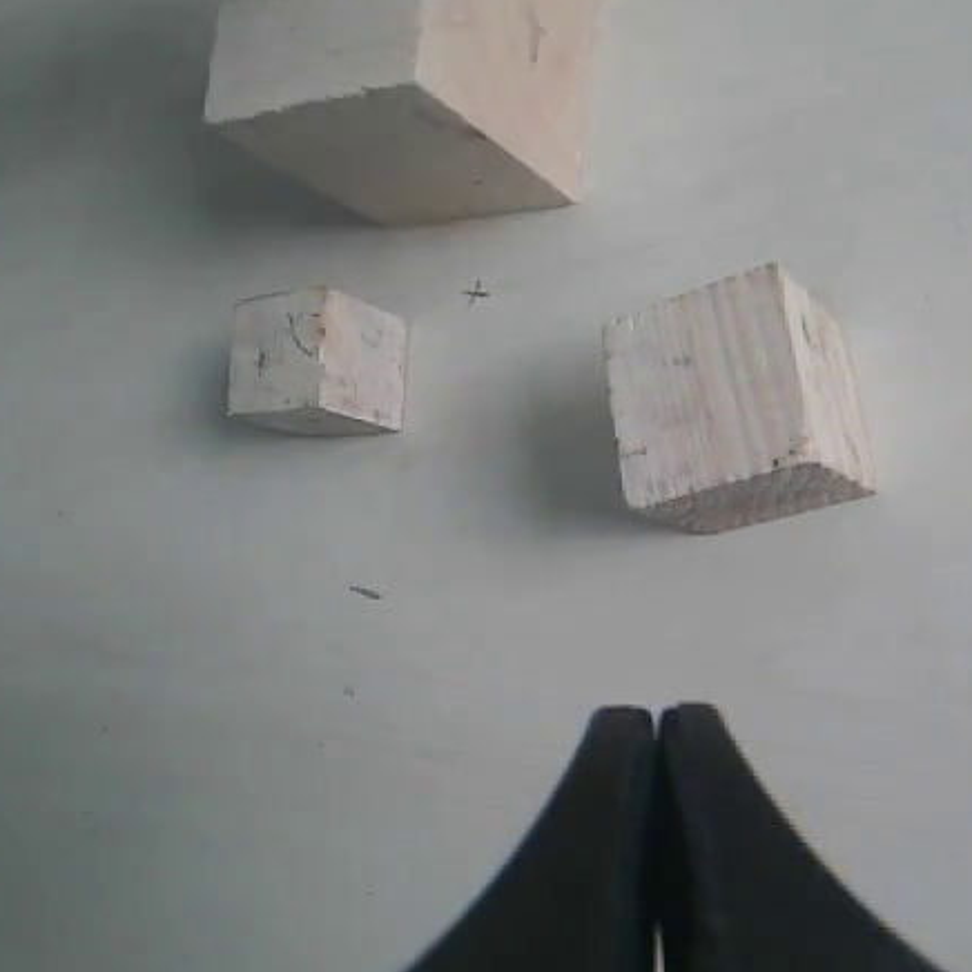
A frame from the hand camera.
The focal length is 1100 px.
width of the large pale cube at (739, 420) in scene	6cm
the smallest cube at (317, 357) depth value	34cm
